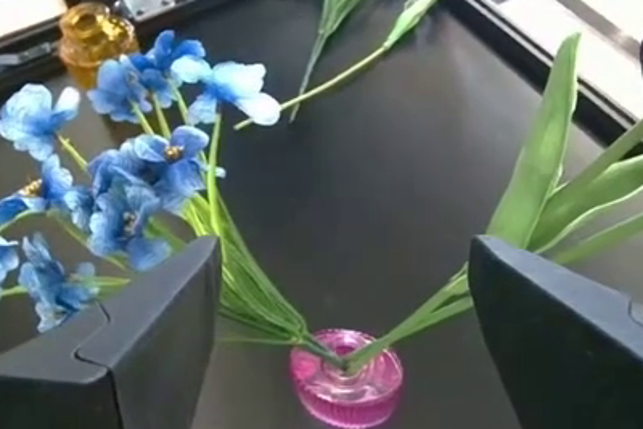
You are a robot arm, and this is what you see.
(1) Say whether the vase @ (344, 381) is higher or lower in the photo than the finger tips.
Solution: Lower
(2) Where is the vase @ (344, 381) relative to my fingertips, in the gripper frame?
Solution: Right by 0.010 m, down by 0.168 m, forward by 0.151 m
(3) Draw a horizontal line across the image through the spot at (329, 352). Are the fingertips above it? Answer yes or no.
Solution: Yes
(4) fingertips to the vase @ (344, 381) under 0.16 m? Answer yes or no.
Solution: No
